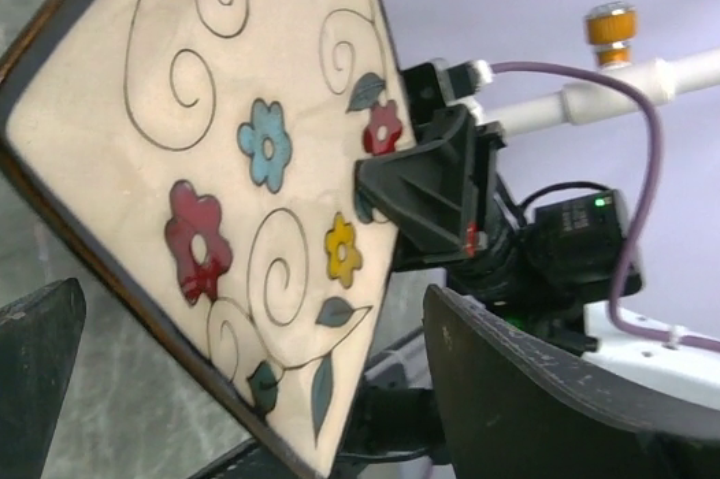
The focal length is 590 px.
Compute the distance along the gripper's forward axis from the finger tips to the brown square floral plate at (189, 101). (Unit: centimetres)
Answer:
That'd be 6 cm.
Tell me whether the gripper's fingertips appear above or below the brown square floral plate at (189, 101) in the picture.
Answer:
The gripper's fingertips appear below the brown square floral plate at (189, 101) in the picture.
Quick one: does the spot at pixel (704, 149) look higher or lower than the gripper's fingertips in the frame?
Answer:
In the frame, the spot at pixel (704, 149) appears higher than the gripper's fingertips.
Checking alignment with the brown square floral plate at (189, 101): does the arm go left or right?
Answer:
The answer is left.
